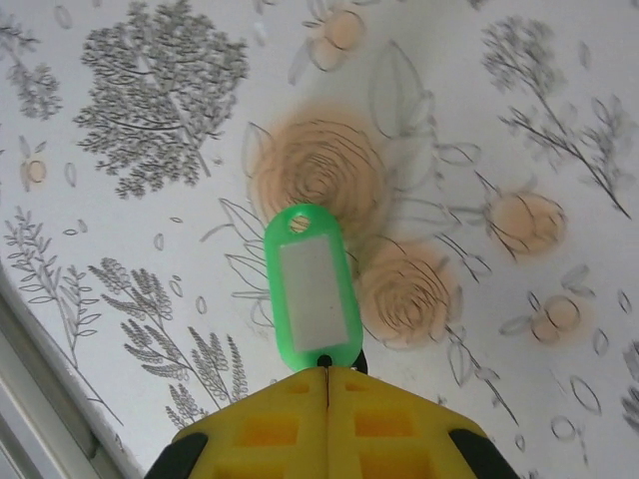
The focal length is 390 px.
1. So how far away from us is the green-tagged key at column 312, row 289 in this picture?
Maybe 102 millimetres.
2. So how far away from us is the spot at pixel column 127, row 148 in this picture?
Maybe 126 millimetres.
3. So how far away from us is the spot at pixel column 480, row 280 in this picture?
Maybe 106 millimetres.
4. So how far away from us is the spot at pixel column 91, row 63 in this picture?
Maybe 126 millimetres.
